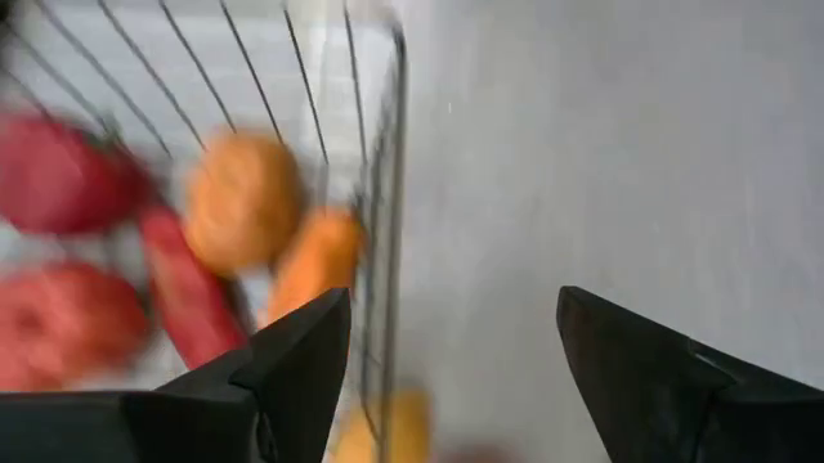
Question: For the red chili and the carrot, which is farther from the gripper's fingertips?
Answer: red chili

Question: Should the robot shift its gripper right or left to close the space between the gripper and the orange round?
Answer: left

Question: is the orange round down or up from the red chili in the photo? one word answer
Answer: up

